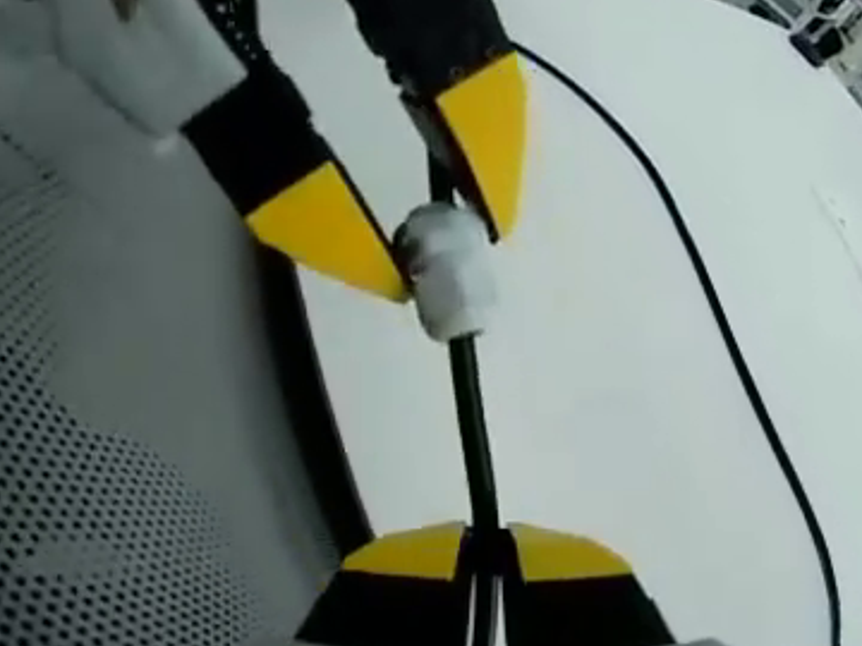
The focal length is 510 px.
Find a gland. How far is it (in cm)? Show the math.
Pixel: (446, 271)
Opposite edges: (432, 202), (468, 335)
Apparent size = sqrt((468 - 432)^2 + (335 - 202)^2) = 138 px
Real size: about 3.2 cm
Depth = focal length * real size / apparent size = 510 * 3.2 / 138 = 11.8 cm
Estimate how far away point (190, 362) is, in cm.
21.1
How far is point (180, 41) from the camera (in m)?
0.064
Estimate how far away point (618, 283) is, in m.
0.328
